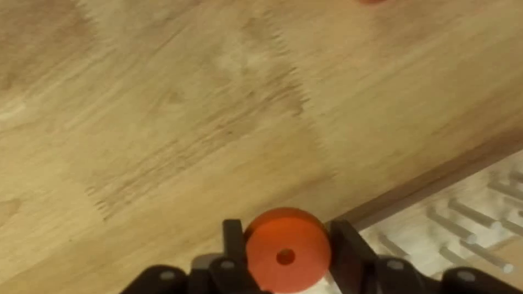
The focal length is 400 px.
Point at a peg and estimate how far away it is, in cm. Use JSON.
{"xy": [478, 250], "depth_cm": 24.1}
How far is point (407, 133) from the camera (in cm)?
24.0
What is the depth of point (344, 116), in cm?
23.2
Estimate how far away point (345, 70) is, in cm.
22.4
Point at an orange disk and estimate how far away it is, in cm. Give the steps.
Position in the image: (288, 245)
Endpoints: (283, 208), (294, 291)
Apparent size = sqrt((294 - 283)^2 + (291 - 208)^2) = 84 px
True size ≈ 3.4 cm
Depth = focal length * true size / apparent size = 400 * 3.4 / 84 = 16.2 cm
